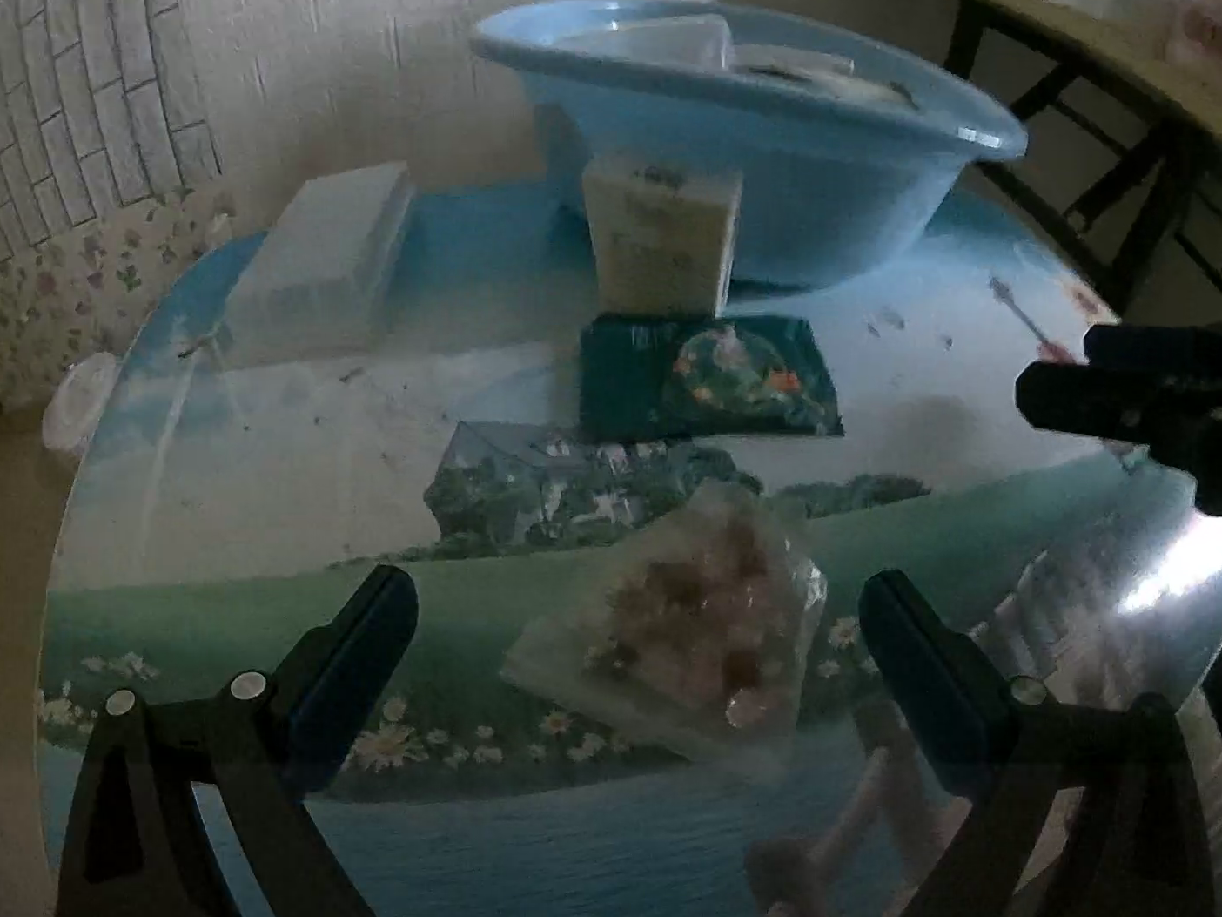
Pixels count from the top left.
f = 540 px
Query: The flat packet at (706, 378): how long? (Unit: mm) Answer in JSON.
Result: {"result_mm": 85}
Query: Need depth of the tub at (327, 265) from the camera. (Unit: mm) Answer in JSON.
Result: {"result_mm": 163}
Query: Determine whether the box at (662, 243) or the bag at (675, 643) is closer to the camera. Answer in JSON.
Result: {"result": "bag"}
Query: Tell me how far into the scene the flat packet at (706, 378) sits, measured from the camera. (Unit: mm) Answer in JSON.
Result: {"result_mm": 164}
